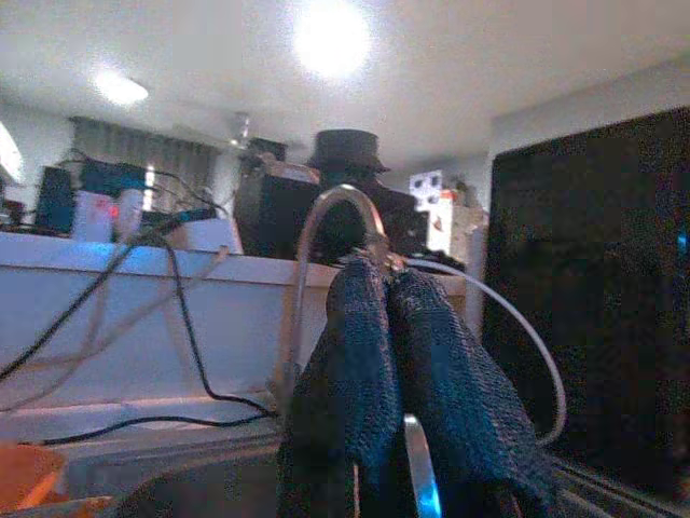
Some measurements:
the surface at x=181, y=365 camera range (m) = 0.56
the surface at x=128, y=441 camera distance (m) = 0.49
real distance the surface at x=209, y=212 to the surface at x=181, y=365 (m) = 0.20
the surface at x=593, y=192 to the surface at x=128, y=441 straight line (m) = 0.64
distant one of the surface at x=21, y=243, the surface at x=593, y=192 = surface at x=593, y=192
line length the surface at x=99, y=339 to the surface at x=21, y=243 (m) = 0.13
depth of the surface at x=99, y=339 (m) = 0.51
viewer distance to the surface at x=209, y=212 (m) = 0.54
